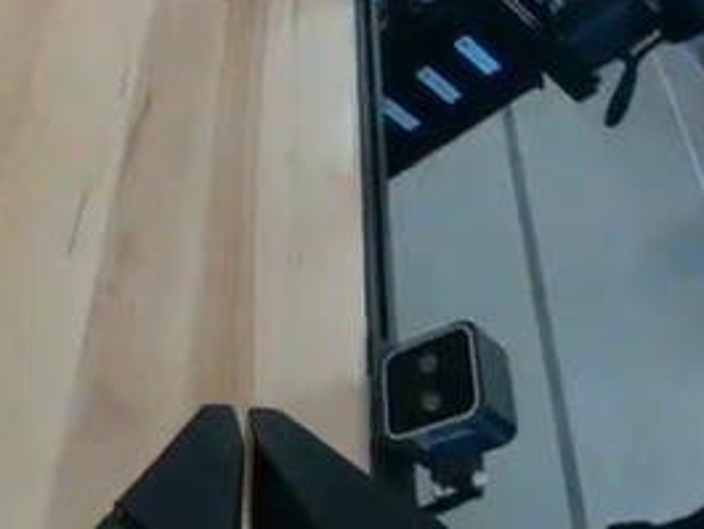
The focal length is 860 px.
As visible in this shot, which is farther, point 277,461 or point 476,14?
point 476,14

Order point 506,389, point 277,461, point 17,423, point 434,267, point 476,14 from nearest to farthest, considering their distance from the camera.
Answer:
point 277,461
point 17,423
point 506,389
point 476,14
point 434,267

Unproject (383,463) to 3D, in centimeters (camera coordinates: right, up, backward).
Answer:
(1.2, -8.3, -36.6)

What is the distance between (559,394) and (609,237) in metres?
0.726

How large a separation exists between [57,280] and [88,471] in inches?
2.64

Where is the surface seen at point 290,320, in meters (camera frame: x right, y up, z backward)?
(-0.027, -0.024, -0.369)

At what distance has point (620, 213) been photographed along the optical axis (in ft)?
8.921

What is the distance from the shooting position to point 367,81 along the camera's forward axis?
1.731 feet

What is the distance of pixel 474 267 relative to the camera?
1960 mm

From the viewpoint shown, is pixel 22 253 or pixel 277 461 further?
pixel 22 253

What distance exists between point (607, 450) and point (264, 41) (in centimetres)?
177.0

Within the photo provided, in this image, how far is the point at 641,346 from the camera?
240.6cm

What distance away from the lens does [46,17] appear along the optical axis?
33.7 centimetres

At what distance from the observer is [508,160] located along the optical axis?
7.628ft

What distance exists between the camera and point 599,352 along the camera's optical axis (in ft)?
7.291

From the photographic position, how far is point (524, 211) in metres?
2.258

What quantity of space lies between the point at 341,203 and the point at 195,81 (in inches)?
3.87

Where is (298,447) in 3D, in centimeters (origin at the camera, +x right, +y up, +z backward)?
(-0.6, -1.9, -9.0)

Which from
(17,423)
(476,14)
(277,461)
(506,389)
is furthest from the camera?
(476,14)

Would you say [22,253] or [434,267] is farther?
[434,267]

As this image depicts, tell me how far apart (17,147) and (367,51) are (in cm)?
29.5

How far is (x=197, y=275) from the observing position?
0.337m

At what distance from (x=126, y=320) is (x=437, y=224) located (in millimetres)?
1650
